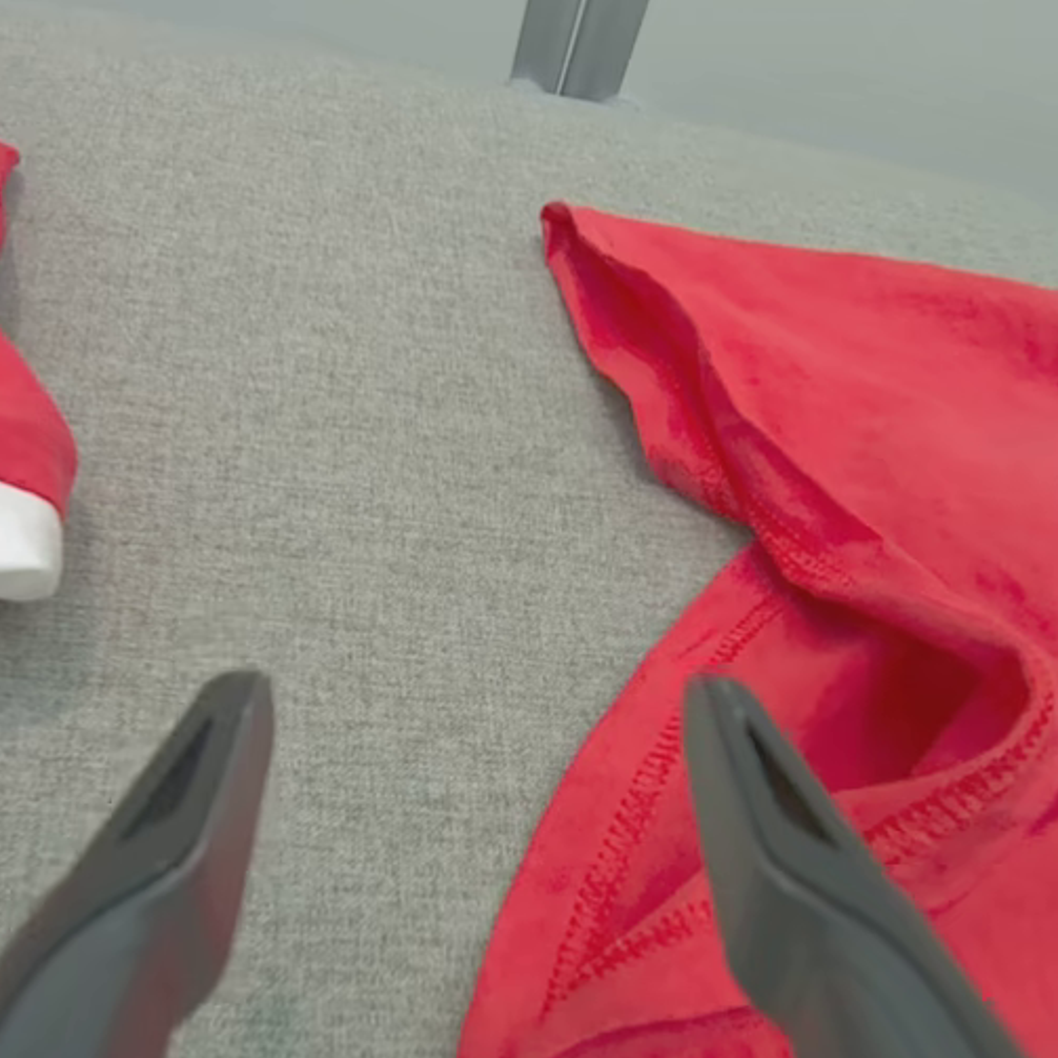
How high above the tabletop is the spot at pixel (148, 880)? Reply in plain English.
Its height is 9.5 cm.
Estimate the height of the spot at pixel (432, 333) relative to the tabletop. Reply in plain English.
It's 0.0 cm up.
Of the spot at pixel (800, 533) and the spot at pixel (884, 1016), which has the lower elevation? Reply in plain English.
The spot at pixel (800, 533) is lower.
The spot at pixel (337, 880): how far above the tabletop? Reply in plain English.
Its height is 0.0 cm.
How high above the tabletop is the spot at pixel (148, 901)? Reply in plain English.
Its height is 9.6 cm.
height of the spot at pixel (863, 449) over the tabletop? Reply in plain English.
It's 1.9 cm up.
